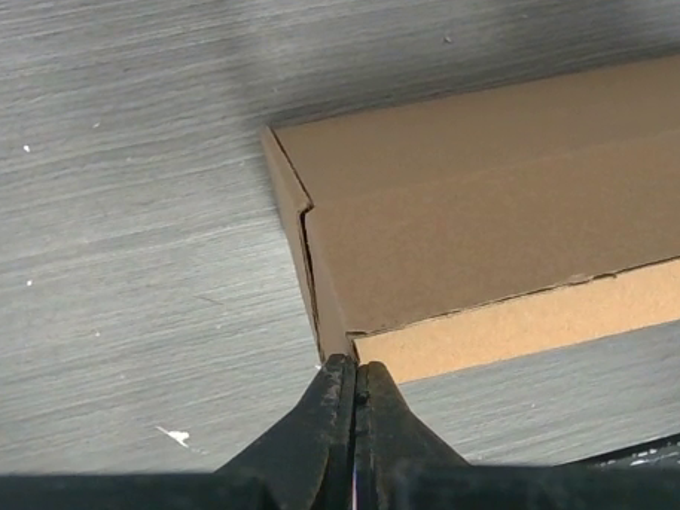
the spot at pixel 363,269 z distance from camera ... 0.165m.
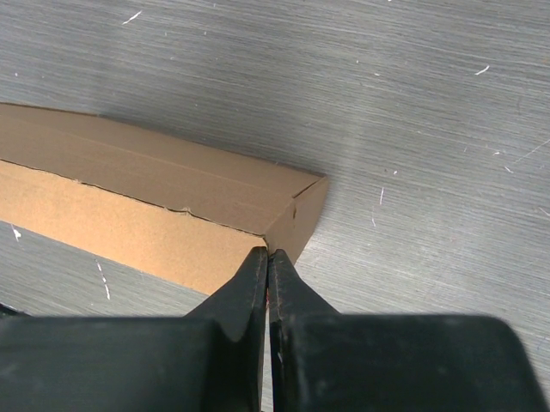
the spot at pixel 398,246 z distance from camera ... 0.355m.
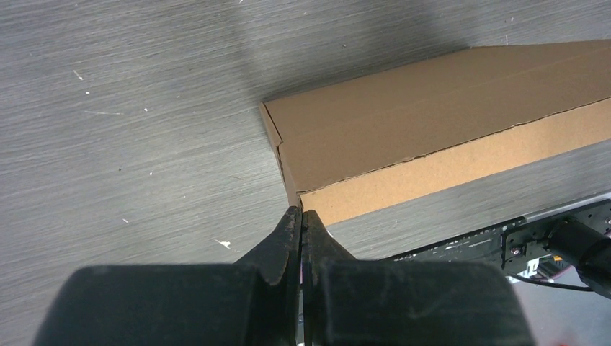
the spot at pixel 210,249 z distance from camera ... 0.406m.
